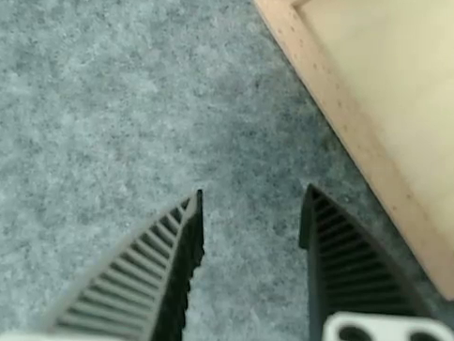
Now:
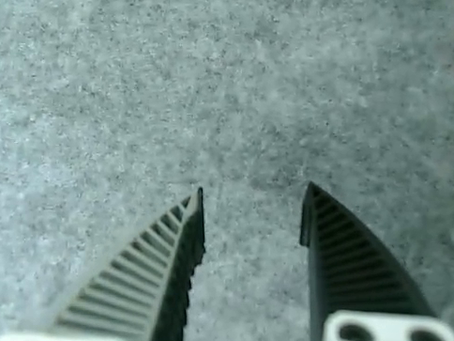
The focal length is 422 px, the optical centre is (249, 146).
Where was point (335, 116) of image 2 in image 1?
[136, 112]
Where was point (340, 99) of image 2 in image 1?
[134, 92]
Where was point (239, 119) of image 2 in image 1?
[42, 160]
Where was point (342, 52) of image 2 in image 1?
[115, 43]
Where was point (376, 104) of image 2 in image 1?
[172, 82]
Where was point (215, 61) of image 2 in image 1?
out of view
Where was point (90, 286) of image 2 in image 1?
on the gripper
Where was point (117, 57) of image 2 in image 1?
out of view
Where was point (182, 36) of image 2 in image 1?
out of view
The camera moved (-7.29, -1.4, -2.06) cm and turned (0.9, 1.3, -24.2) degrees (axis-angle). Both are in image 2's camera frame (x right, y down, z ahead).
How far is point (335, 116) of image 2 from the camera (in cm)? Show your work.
Match in image 1: (136, 112)
Lens distortion: small
Corrected for the turn = (136, 112) rotated by (-0.9, -1.3, 24.2) degrees = (149, 73)
Shift in x = 149 - 335 = -186 px
Pixels from centre = 149 - 249 = -100 px
Depth = (focal length * move right - pixels from centre * move ahead) / shift = (422 * (-7.29) - (-100) * (-2.06)) / (-186) = (-3076.38 - 206) / (-186) = -3282.38 / (-186) = 17.6 cm
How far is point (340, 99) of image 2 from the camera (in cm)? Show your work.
Match in image 1: (134, 92)
Lens distortion: small
Corrected for the turn = (134, 92) rotated by (-0.9, -1.3, 24.2) degrees = (155, 54)
Shift in x = 155 - 340 = -185 px
Pixels from centre = 155 - 249 = -94 px
Depth = (focal length * move right - pixels from centre * move ahead) / shift = (422 * (-7.29) - (-94) * (-2.06)) / (-185) = (-3076.38 - 193.64) / (-185) = -3270.02 / (-185) = 17.7 cm
